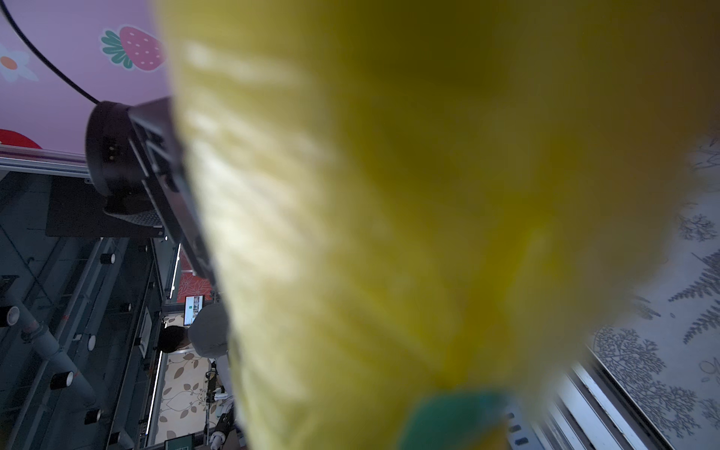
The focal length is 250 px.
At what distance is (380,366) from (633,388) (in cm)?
29.2

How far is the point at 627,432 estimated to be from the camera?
8.41 inches

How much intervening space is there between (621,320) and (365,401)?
0.929ft

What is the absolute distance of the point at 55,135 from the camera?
496mm

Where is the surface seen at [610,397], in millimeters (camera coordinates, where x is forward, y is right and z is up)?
(224, 227, -147)

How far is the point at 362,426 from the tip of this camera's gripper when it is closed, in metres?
0.037

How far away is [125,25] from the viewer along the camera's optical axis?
1.402ft

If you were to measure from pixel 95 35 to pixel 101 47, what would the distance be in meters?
0.017

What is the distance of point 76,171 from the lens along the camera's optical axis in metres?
0.535

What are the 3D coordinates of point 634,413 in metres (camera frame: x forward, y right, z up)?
(0.211, 0.234, -0.150)

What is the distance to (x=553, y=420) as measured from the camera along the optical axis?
260 mm

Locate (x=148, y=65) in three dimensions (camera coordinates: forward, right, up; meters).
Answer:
(0.472, -0.387, 0.271)

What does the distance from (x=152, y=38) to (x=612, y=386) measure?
2.526ft

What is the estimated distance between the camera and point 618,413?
0.219m

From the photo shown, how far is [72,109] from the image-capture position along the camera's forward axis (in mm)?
480

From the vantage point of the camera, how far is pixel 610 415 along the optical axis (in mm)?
223

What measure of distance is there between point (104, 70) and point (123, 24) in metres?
0.090

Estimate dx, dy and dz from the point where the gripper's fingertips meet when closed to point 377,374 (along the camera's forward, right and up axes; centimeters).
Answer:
(-3.7, 0.5, 1.7)

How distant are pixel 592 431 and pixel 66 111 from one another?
2.916ft

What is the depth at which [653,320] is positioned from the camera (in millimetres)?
204
